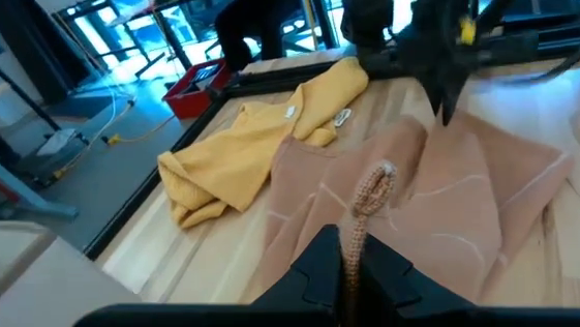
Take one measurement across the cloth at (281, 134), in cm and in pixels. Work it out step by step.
Physical span ≈ 40.6 cm
Edges: (171, 201), (366, 83)
Span in pixels = √((366 − 171)² + (201 − 83)²) = 228 px
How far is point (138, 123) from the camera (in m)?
3.030
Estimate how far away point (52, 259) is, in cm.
23.7
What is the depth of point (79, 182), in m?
2.561
